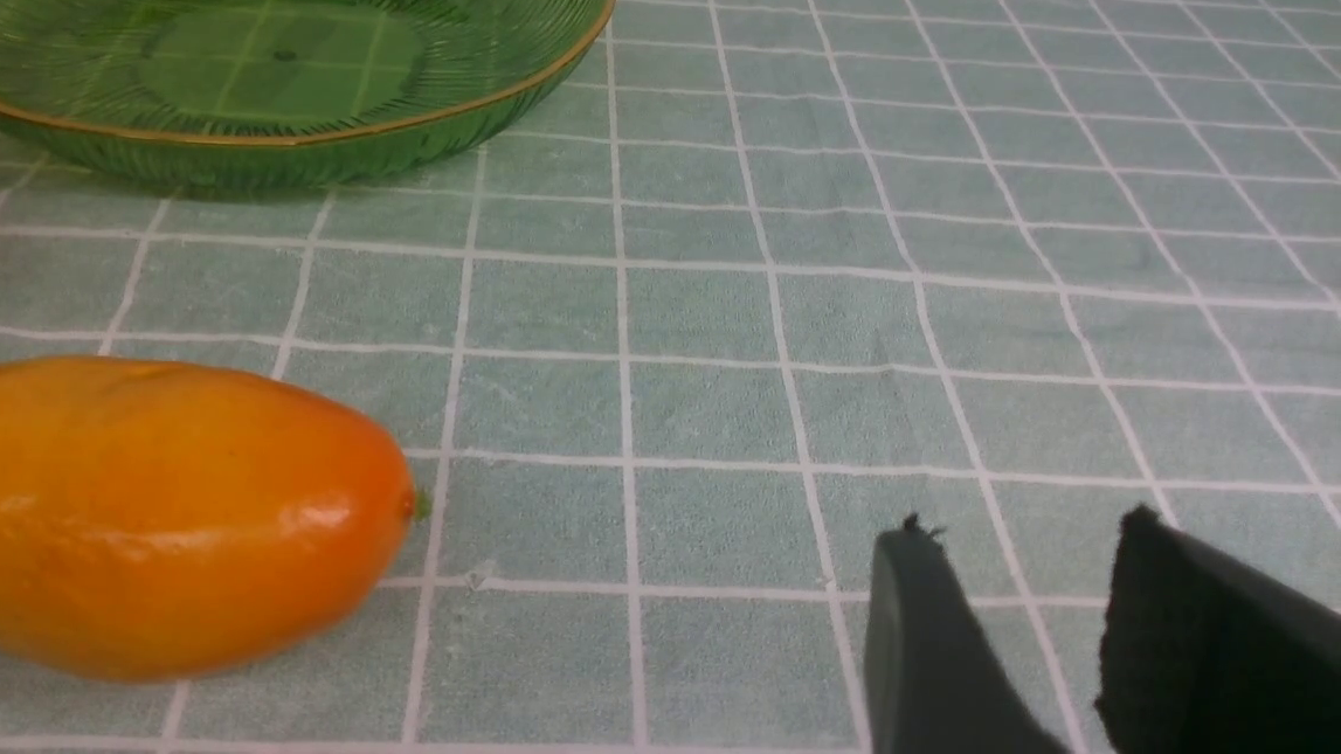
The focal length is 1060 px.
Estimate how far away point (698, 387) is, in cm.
29.8
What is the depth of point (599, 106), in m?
0.406
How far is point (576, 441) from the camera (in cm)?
28.0
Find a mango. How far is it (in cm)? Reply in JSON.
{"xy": [115, 516], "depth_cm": 18.8}
